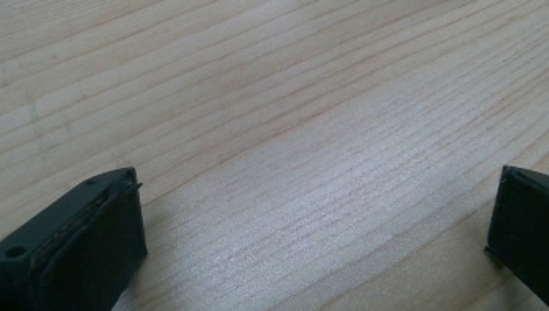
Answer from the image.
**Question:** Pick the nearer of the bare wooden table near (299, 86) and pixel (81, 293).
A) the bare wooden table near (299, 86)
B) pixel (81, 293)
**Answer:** B)

